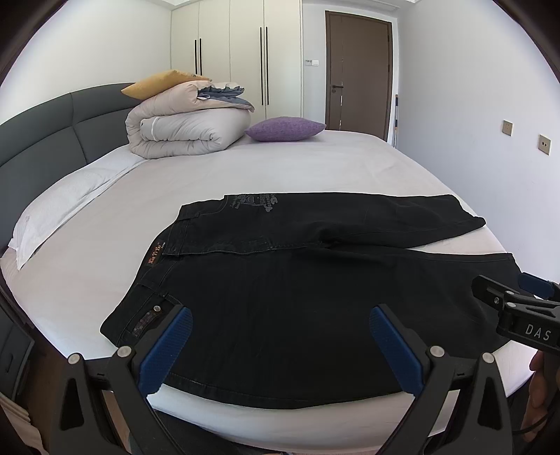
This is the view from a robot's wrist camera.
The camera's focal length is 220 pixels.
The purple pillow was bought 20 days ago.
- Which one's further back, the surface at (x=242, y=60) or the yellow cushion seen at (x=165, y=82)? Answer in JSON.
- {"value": "surface at (x=242, y=60)"}
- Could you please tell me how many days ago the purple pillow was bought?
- The purple pillow was bought 20 days ago.
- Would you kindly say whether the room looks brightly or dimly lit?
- Brightly lit.
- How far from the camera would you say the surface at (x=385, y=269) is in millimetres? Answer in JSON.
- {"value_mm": 298}
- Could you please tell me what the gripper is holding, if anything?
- Nothing; its jaws are open.
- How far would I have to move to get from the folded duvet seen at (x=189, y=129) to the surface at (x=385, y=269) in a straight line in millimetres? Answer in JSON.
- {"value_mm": 1024}
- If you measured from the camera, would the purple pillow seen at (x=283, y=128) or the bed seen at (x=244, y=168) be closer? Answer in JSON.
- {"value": "bed"}
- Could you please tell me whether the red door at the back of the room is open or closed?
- It's closed, but it's brown, not red.
